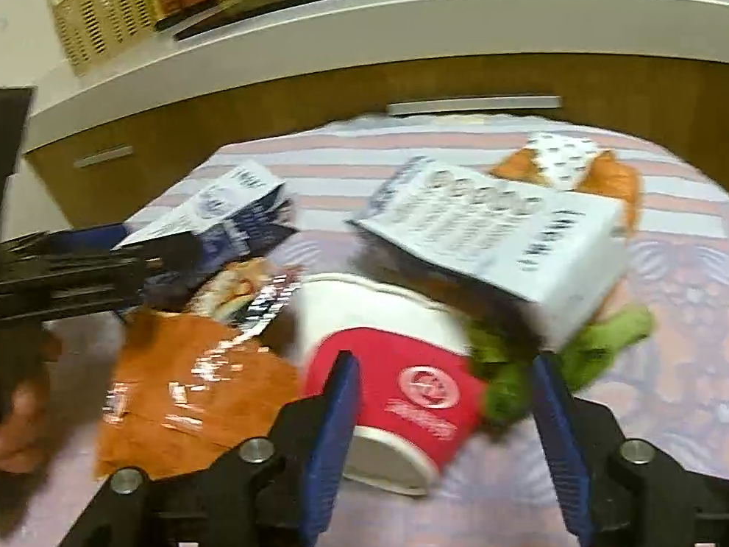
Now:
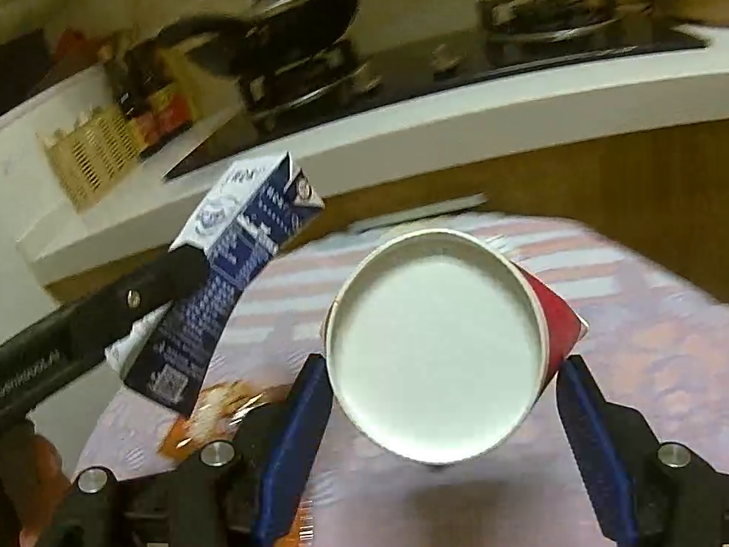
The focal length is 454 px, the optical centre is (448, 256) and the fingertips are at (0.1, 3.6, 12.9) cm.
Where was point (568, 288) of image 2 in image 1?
[666, 219]
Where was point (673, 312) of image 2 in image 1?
out of view
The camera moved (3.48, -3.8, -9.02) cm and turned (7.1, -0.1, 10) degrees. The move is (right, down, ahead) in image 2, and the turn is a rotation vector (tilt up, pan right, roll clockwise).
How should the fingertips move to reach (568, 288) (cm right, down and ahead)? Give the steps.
Same point in image 1: (666, 219)
Lens distortion: too large to triangulate
Depth by eye ≈ 33.6 cm
Right of the camera ≈ 9.1 cm
Down from the camera ≈ 2.4 cm
From the fingertips = (right, down, depth) − fingertips = (9.1, 2.4, 33.6) − (0.1, 3.6, 12.9) = (9.0, -1.2, 20.7) cm
Would the fingertips close on that exact spot? no
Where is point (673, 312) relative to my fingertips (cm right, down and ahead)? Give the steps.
Same point in image 1: out of view, so can't triangulate
Depth by eye ≈ 29.5 cm
Right of the camera ≈ 16.1 cm
Down from the camera ≈ 4.0 cm
From the fingertips = (right, down, depth) − fingertips = (16.1, 4.0, 29.5) − (0.1, 3.6, 12.9) = (16.0, 0.4, 16.6) cm
Would the fingertips close on that exact spot? no
